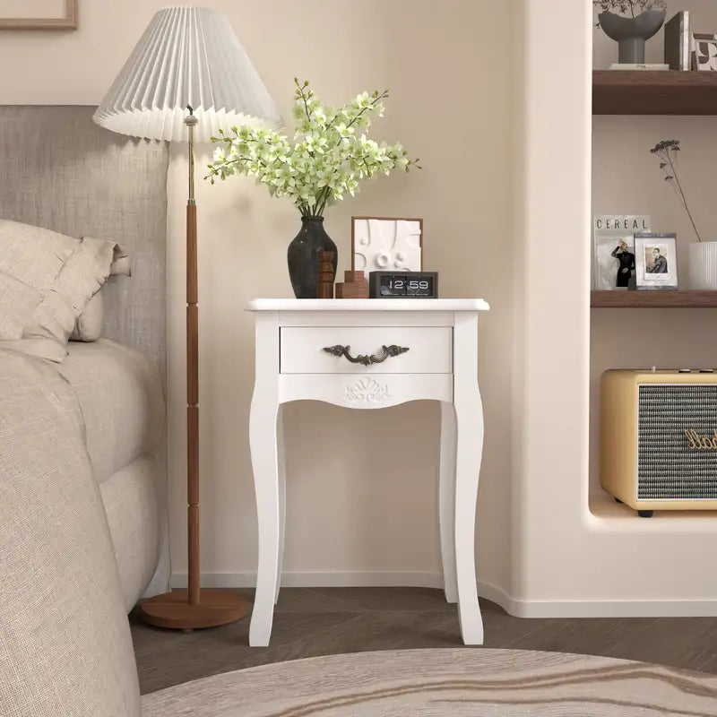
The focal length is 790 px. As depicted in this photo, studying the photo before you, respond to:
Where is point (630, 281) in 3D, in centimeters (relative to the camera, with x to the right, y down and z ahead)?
(74, -21, 215)

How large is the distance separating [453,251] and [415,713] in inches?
68.8

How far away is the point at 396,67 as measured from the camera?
86.7 inches

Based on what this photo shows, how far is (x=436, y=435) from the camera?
223 cm

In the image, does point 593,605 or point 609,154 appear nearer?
point 593,605

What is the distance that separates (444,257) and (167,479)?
97cm

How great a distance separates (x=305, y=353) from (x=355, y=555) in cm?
77

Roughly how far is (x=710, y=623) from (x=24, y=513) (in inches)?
74.8

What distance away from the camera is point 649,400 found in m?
2.00

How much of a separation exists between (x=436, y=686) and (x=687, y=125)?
2.12 meters

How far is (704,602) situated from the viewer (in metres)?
1.93

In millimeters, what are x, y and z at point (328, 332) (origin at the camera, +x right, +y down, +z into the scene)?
(-65, -55, 1719)

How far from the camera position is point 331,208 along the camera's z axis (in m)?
2.20

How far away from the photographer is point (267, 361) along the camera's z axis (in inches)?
67.1

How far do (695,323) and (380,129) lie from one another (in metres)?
1.06

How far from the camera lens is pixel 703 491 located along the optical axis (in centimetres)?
201

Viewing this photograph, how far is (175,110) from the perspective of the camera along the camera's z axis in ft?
6.62

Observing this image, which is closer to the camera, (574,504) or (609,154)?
(574,504)

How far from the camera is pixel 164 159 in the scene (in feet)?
7.00

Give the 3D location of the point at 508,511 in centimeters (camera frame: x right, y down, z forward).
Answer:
(40, 41, 211)
